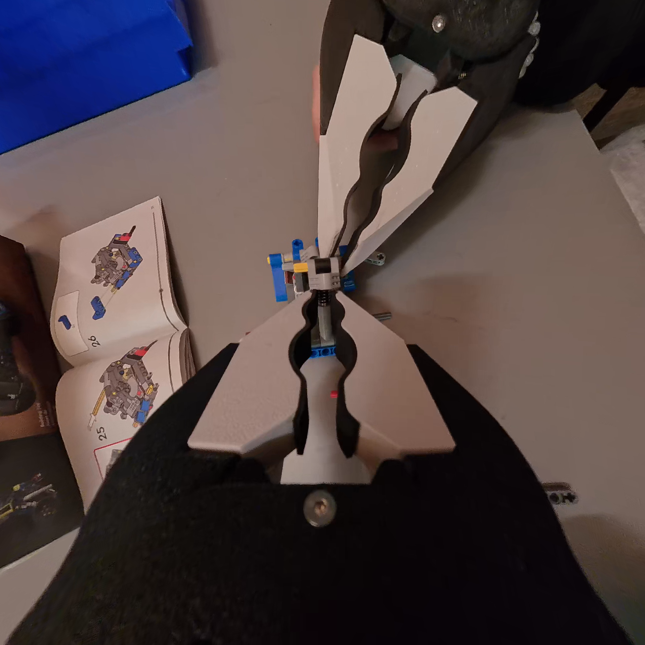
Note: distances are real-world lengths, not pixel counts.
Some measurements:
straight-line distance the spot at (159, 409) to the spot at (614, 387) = 24.4 centimeters
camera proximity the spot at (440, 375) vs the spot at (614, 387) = the spot at (440, 375)
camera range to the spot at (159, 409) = 7.3 centimeters
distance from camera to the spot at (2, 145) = 28.9 centimeters
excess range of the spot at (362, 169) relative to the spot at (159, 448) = 16.3 centimeters
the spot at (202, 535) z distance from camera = 4.6 centimeters
